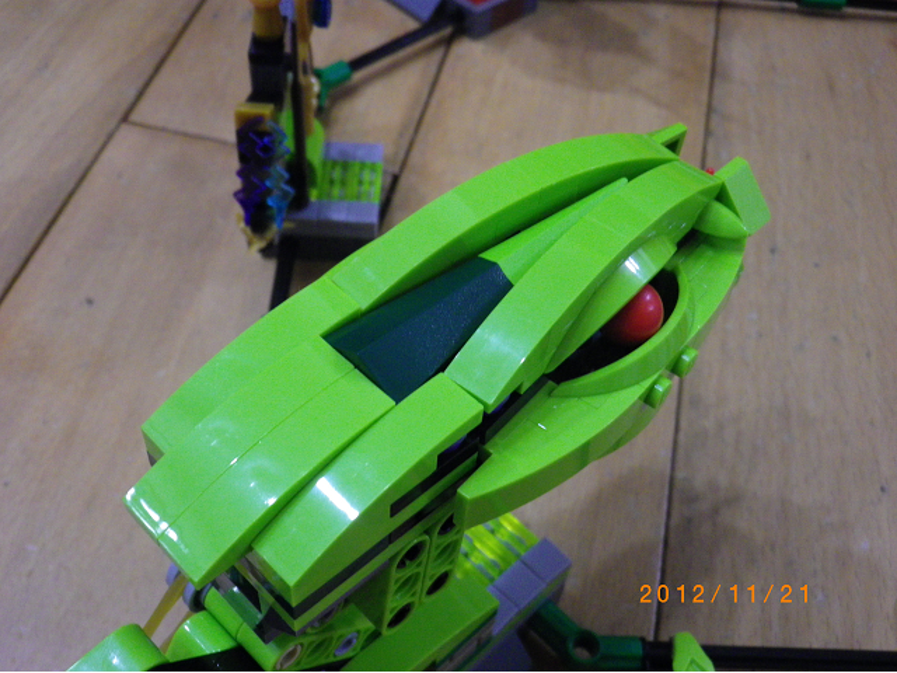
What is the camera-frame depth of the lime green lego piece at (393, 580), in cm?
16.7
